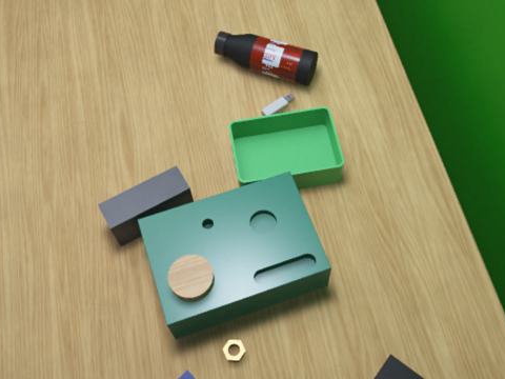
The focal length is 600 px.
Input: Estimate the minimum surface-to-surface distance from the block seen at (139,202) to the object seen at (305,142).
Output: About 2.1 in.
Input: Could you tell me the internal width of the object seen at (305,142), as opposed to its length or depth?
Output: About 3.0 in.
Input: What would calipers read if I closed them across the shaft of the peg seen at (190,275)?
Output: About 1.7 in.
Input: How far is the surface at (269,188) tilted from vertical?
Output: About 90 degrees.
